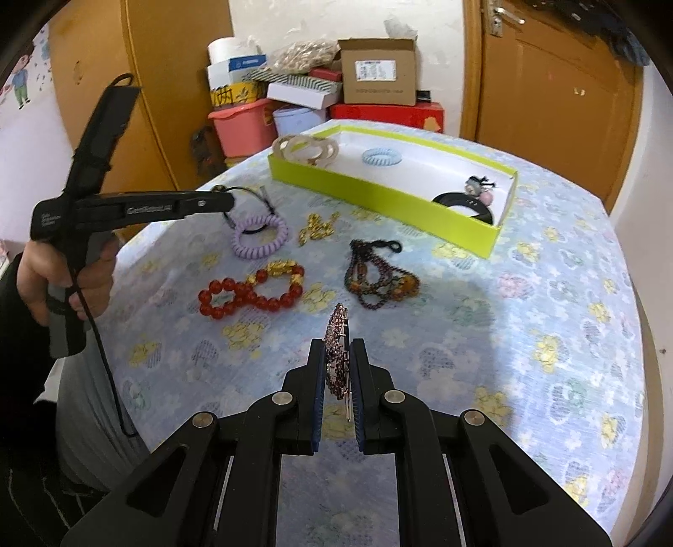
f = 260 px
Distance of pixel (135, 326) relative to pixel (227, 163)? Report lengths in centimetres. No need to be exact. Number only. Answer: 91
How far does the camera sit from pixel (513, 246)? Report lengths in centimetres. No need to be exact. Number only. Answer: 20
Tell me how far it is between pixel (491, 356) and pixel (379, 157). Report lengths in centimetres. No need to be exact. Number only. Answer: 30
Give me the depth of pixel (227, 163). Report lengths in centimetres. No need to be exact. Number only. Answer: 88
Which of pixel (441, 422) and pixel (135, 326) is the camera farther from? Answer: pixel (135, 326)
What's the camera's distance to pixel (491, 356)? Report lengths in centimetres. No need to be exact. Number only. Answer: 14
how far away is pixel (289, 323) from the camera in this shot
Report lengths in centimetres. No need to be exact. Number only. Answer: 17
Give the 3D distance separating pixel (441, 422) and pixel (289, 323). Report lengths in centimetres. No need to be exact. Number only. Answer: 12
